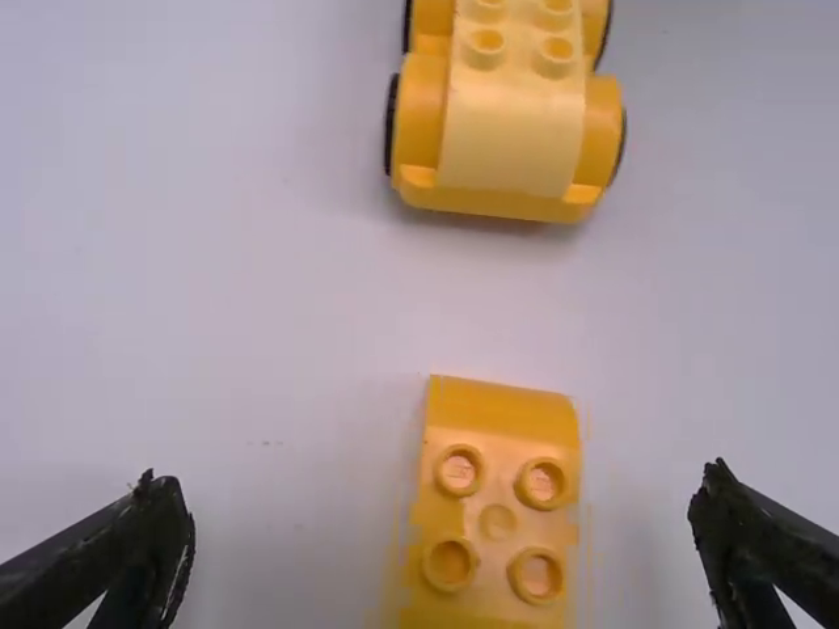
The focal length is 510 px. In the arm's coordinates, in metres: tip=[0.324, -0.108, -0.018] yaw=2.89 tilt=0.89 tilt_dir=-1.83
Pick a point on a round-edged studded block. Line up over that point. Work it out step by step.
Round-edged studded block: at (498, 523)
Where the gripper would land: (433, 505)
Gap right in the picture ~ 0.012 m
Gap up in the picture ~ -0.003 m
Picture right, in the arm's axes = (cos(yaw), sin(yaw)) = (cos(2.89), sin(2.89)) = (-0.969, 0.249)
Picture up, in the arm's axes = (-sin(yaw), cos(yaw)) = (-0.249, -0.969)
Move = gap right * picture right + gap up * picture up = 0.012 * (-0.969, 0.249) + (-0.003) * (-0.249, -0.969) = (-0.011, 0.006) m
Target = tip + move = (0.324, -0.108) + (-0.011, 0.006) = (0.313, -0.102) m
Length of the move = sqrt((-0.011)**2 + 0.006**2) = 0.013 m
Lined up to begin with (within 0.02 m)? 0.013 < 0.02, so yes
